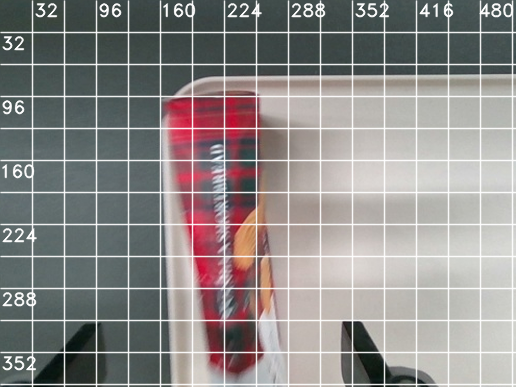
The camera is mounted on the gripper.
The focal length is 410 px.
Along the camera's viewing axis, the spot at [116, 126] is 266 millimeters out.
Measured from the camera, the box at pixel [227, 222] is 191 millimeters away.
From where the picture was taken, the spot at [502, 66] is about 282 millimeters away.
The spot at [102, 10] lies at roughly 262 millimeters from the camera.
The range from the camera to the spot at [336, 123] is 274 millimeters.
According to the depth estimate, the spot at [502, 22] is 280 millimeters from the camera.
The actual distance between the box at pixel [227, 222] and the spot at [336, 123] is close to 123 millimeters.
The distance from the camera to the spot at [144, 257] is 272 millimeters.
